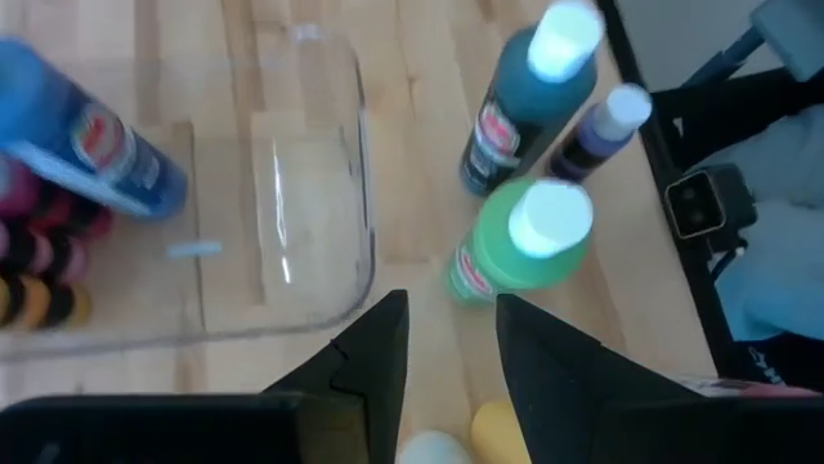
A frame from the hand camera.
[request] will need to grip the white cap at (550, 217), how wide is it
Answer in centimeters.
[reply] approx. 3.4 cm
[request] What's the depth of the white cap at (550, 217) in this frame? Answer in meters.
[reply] approx. 0.158 m
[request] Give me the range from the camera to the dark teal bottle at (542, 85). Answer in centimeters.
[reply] approx. 19.9 cm
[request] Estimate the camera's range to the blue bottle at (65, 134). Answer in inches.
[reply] approx. 8.0 in
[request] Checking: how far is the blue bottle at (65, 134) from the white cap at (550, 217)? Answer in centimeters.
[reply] approx. 23.3 cm
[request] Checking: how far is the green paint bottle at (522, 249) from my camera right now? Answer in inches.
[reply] approx. 6.8 in
